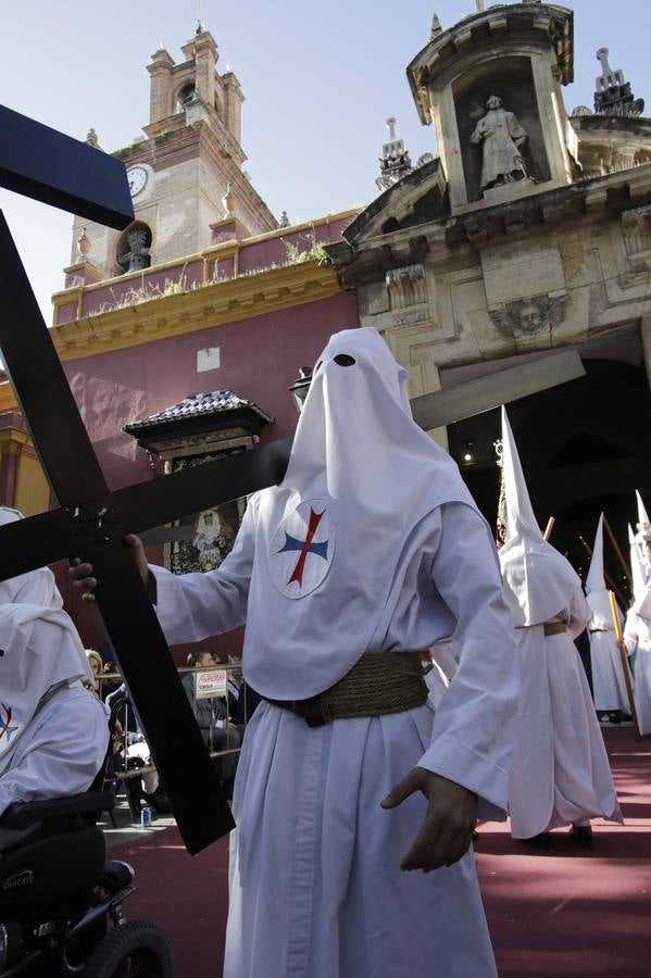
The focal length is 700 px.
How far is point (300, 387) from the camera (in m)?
5.109
